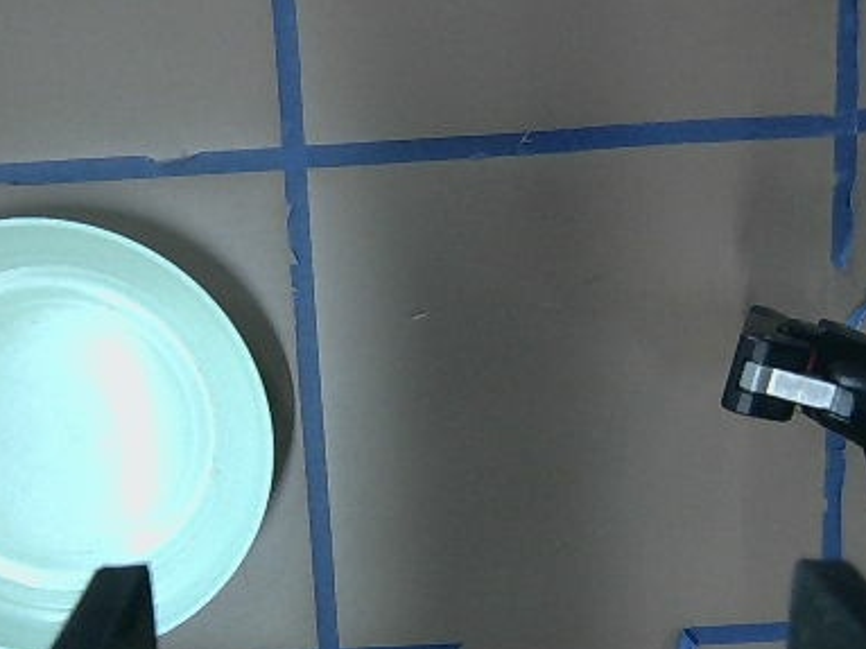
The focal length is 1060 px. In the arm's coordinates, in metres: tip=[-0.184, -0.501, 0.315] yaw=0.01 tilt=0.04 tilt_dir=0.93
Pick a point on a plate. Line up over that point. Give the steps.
Plate: at (46, 408)
Where the gripper would land: (418, 299)
Offset right in the image ≈ -0.168 m
Offset up in the image ≈ -0.045 m
Image right, in the arm's axes = (cos(yaw), sin(yaw)) = (cos(0.01), sin(0.01)) = (1.000, 0.010)
Image up, in the arm's axes = (-sin(yaw), cos(yaw)) = (-0.010, 1.000)
Move = offset right * image right + offset up * image up = -0.168 * (1.000, 0.010) + (-0.045) * (-0.010, 1.000) = (-0.168, -0.047) m
Target = tip + move = (-0.184, -0.501) + (-0.168, -0.047) = (-0.352, -0.548) m
Length of the move = sqrt((-0.168)^2 + (-0.047)^2) = 0.174 m
Lined up before moving (within 0.02 m)? 0.174 >= 0.02, so no
